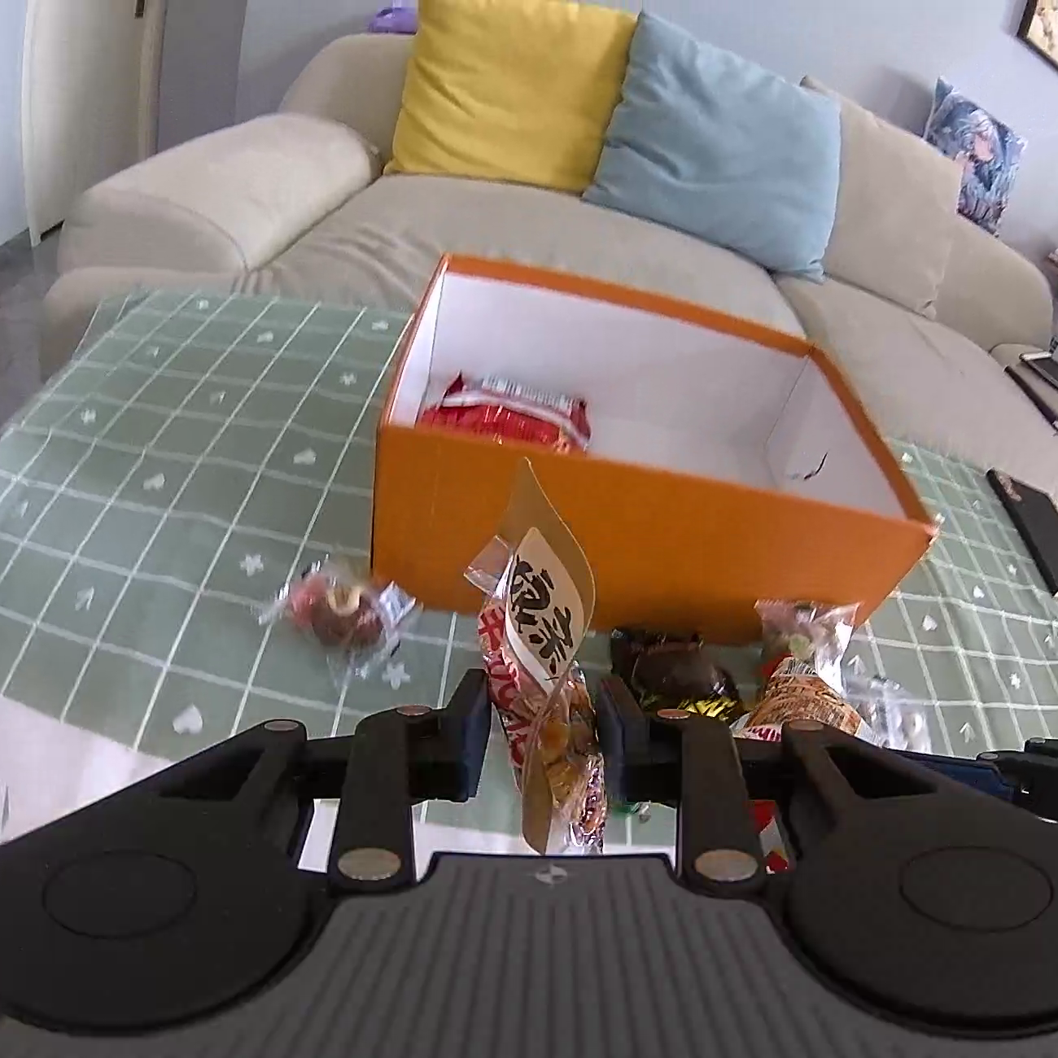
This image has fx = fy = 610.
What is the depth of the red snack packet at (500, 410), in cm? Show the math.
Real size ≈ 11.3 cm
Opposite edges: (439, 397), (590, 430)
Size in pixels = √((590 - 439)² + (430 - 397)²) = 155 px
Depth = focal length × real size / size in pixels = 610 × 11.3 / 155 = 44.5 cm
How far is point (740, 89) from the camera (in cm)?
81.2
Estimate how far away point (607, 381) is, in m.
0.459
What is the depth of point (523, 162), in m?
0.917
